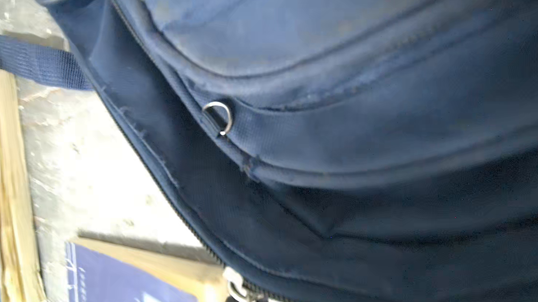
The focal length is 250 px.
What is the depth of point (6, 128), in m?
0.198
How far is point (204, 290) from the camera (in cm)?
13.1
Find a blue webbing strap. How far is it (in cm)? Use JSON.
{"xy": [49, 65], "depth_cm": 17.6}
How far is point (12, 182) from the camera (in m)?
0.200
